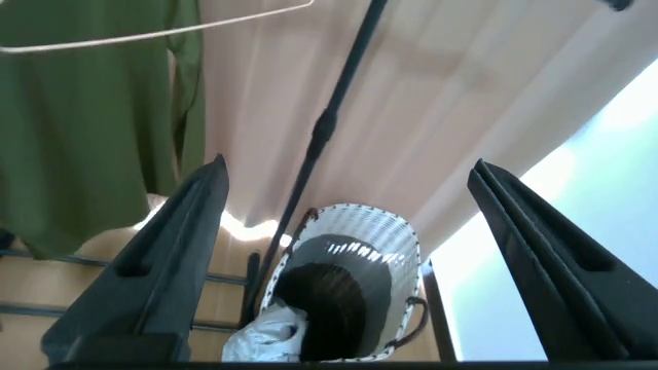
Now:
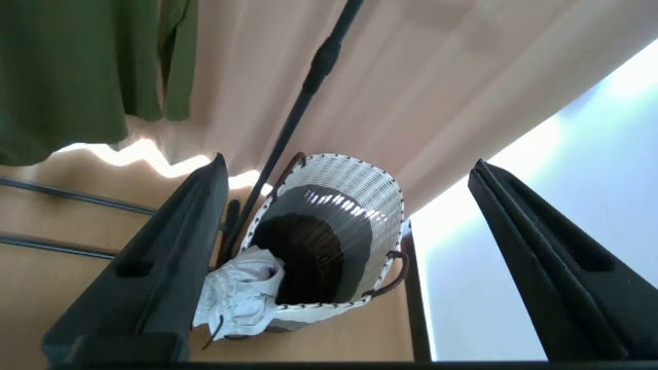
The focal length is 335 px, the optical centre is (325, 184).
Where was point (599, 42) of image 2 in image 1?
[595, 75]
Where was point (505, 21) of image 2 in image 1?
[498, 65]
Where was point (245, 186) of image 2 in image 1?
[263, 237]
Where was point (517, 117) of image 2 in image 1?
[526, 151]
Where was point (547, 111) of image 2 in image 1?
[555, 142]
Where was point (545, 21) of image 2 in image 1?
[537, 61]
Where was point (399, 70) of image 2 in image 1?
[402, 118]
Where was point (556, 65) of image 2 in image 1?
[556, 99]
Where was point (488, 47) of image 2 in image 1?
[486, 89]
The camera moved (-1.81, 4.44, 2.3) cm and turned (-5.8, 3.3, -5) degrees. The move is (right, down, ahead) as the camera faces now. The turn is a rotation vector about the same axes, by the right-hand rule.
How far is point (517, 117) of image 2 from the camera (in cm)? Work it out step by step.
In image 1: (526, 151)
Lens distortion: small
With the camera's turn undone = (526, 151) rotated by (5.8, -3.3, 5) degrees = (506, 135)
Shift in y = 135 - 117 = 18 px
Pixels from centre = 135 - 184 = -49 px
Depth = (focal length * move down - pixels from centre * move ahead) / shift = (335 * 4.44 - (-49) * 2.3) / 18 = (1487.4 - (-112.7)) / 18 = 1600.1 / 18 = 88.9 cm
